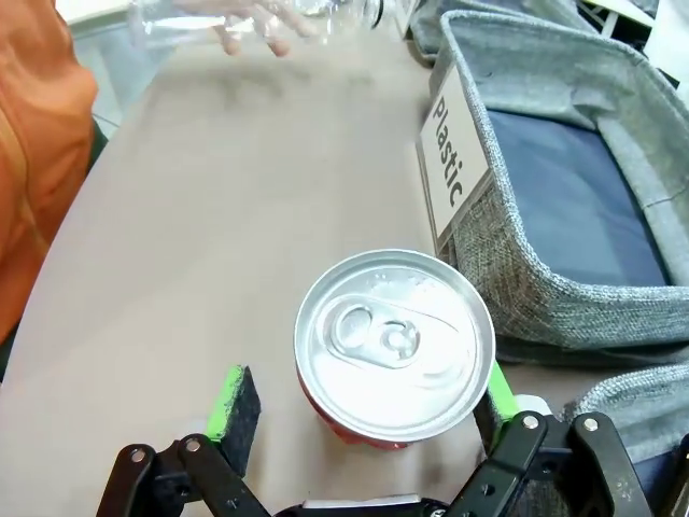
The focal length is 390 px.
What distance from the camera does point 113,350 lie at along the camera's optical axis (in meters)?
0.214

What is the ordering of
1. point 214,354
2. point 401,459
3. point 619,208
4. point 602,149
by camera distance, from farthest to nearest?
point 602,149, point 619,208, point 214,354, point 401,459

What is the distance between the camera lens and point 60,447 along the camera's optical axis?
175 mm

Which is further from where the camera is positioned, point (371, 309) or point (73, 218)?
point (73, 218)

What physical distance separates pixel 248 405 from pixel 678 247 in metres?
0.341

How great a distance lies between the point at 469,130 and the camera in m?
0.219

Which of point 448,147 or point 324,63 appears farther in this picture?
point 324,63

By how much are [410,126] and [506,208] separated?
0.201 meters

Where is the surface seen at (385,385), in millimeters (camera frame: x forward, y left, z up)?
(93, -10, -30)

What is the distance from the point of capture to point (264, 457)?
186 mm

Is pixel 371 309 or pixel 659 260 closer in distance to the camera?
pixel 371 309

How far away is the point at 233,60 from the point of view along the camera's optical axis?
408 millimetres

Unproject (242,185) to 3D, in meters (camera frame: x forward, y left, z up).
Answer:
(0.292, 0.079, 0.061)

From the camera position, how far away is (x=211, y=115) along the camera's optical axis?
34.4 centimetres

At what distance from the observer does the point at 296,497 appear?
0.176 m

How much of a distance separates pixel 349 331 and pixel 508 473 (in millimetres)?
53

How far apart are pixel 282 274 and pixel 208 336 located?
0.204 ft

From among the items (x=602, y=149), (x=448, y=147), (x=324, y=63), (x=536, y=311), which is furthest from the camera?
(x=324, y=63)

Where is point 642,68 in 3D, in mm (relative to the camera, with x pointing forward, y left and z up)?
(267, -294, 194)

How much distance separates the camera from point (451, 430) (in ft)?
0.648

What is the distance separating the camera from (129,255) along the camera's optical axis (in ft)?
0.834

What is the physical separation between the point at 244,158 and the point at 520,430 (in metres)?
0.288

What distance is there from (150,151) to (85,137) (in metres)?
0.070
